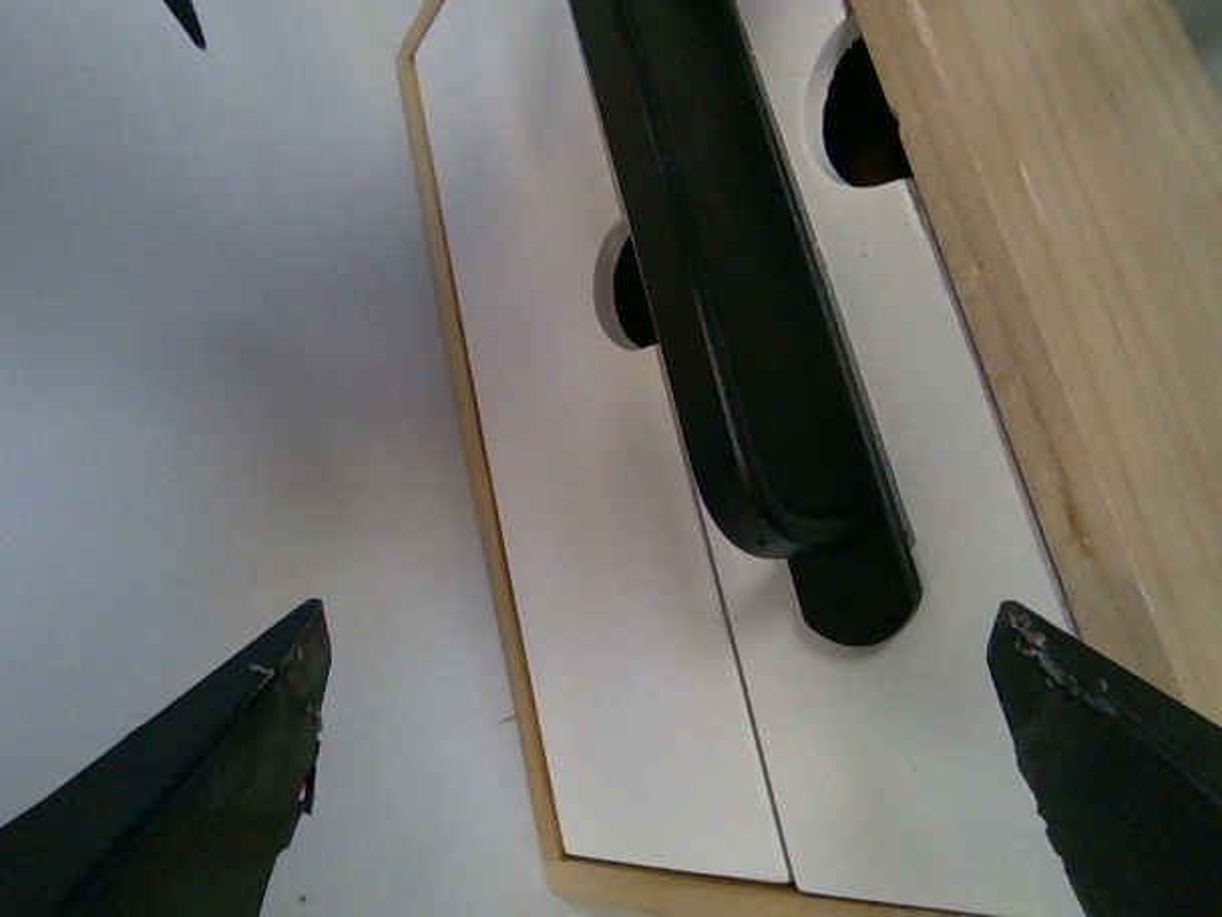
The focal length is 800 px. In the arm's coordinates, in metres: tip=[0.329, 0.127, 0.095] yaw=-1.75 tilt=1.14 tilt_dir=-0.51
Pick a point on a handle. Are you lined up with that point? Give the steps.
Handle: at (760, 354)
Where the gripper would land if it went straight down: (230, 768)
Gap right in the picture ≈ 0.049 m
Gap up in the picture ≈ 0.072 m
Picture right, in the arm's axes = (cos(yaw), sin(yaw)) = (cos(-1.75), sin(-1.75)) = (-0.178, -0.984)
Picture up, in the arm's axes = (-sin(yaw), cos(yaw)) = (0.984, -0.178)
Move = gap right × picture right + gap up × picture up = 0.049 × (-0.178, -0.984) + 0.072 × (0.984, -0.178) = (0.062, -0.061) m
Goal = tip + move = (0.329, 0.127) + (0.062, -0.061) = (0.391, 0.066) m
Length of the move = √(0.062² + (-0.061)²) = 0.087 m
Lined up (within 0.02 m)? 0.087 ≥ 0.02, so no
